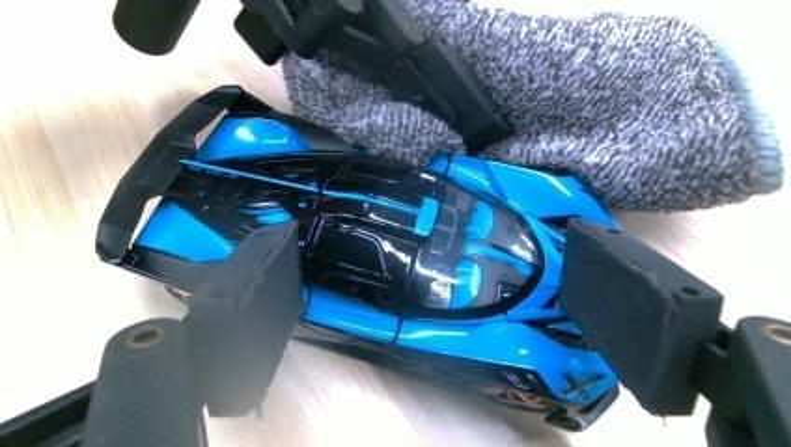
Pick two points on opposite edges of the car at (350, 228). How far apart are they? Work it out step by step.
True span ~ 12.6 cm
Edges: (140, 157), (557, 298)
Apparent span = sqrt((557 - 140)**2 + (298 - 157)**2) = 440 px
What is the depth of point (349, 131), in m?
0.126
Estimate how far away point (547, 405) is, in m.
0.094
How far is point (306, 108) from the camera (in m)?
0.129
